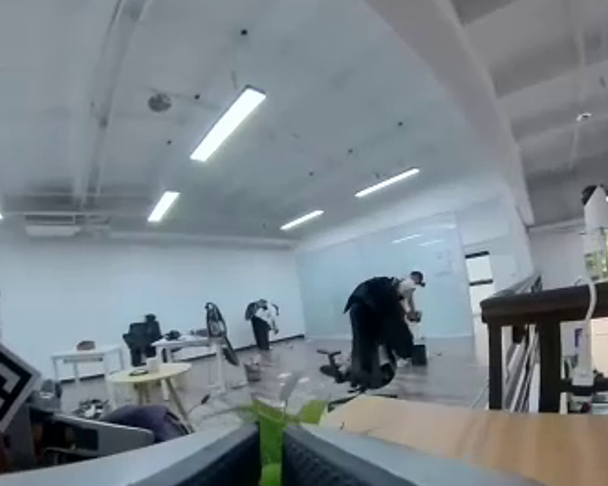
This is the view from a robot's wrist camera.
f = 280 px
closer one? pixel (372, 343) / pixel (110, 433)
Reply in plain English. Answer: Of pixel (372, 343) and pixel (110, 433), the shallower in depth is pixel (110, 433).
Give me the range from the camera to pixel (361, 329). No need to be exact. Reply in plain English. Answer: The camera is separated from pixel (361, 329) by 2.0 m.
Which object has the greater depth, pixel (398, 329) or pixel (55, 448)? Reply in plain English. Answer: In terms of distance to the camera, between pixel (398, 329) and pixel (55, 448) the larger belongs to pixel (398, 329).
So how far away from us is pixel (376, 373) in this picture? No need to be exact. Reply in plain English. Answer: In this image, the depth of pixel (376, 373) is roughly 2.0 m.
